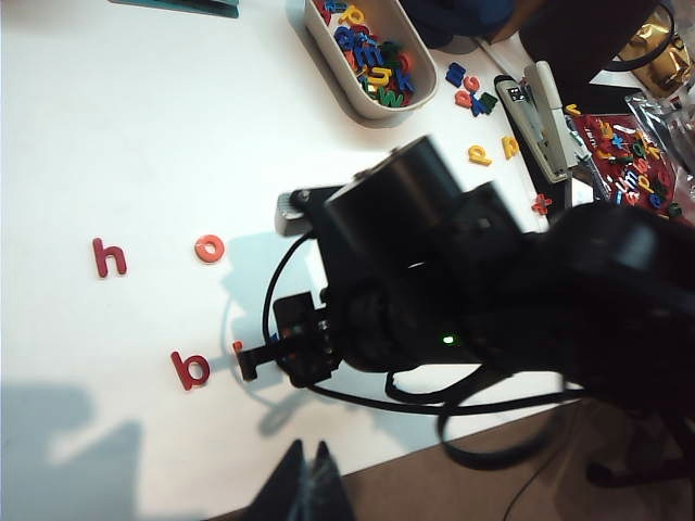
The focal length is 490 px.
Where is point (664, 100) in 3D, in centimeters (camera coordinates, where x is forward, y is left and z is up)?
(88.9, -55.2, 29.1)

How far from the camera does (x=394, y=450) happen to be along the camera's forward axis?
1.460ft

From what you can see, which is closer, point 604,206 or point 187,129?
point 604,206

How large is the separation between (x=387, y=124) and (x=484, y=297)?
41.7 cm

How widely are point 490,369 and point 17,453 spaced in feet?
1.044

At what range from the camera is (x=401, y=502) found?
1.188 m

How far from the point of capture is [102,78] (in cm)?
44.8

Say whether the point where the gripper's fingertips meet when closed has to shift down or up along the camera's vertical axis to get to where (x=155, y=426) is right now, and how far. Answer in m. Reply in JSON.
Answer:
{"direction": "down", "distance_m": 0.085}

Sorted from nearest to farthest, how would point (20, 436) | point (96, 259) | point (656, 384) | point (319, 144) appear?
point (656, 384), point (20, 436), point (96, 259), point (319, 144)

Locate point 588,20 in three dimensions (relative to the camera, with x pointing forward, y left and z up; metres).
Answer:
(0.701, -0.327, 0.343)

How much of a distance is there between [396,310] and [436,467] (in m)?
1.145

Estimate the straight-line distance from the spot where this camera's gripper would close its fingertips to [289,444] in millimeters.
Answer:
336

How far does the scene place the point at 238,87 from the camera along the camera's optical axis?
51.0 cm

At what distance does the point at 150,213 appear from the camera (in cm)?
42.5

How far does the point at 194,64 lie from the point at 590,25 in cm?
55.4

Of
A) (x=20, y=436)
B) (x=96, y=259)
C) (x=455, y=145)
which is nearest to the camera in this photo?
(x=20, y=436)

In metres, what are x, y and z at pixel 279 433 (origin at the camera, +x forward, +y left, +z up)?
(0.407, 0.064, -0.142)

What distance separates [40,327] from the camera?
361 mm

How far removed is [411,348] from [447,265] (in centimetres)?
6.1

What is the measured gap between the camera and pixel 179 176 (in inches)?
17.64

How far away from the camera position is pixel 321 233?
323 mm

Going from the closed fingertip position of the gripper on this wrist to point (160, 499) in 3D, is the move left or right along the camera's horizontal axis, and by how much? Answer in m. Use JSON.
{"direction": "left", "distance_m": 0.132}

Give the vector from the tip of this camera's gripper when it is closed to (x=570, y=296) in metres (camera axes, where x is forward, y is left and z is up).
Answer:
(0.081, -0.085, 0.025)

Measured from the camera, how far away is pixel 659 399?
0.165 meters

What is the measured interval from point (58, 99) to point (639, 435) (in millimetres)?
1797

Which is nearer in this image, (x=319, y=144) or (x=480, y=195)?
(x=480, y=195)

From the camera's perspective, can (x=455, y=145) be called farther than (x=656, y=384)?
Yes
